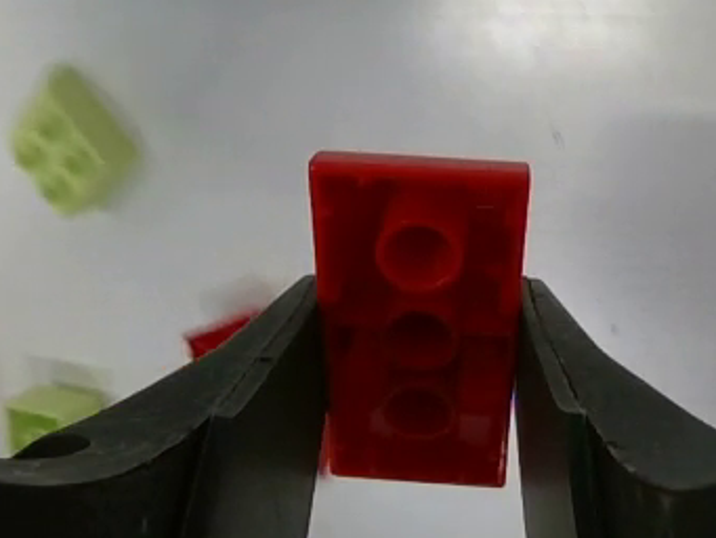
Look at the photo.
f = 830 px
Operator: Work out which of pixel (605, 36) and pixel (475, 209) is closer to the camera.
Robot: pixel (475, 209)
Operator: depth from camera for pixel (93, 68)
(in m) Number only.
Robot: 0.315
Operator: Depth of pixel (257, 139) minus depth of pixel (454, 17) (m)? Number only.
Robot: 0.044
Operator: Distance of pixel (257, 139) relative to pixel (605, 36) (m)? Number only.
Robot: 0.125
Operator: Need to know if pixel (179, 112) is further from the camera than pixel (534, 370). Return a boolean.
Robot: True
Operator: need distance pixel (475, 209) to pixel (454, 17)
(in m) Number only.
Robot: 0.142
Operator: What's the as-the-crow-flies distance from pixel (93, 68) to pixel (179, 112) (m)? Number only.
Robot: 0.041
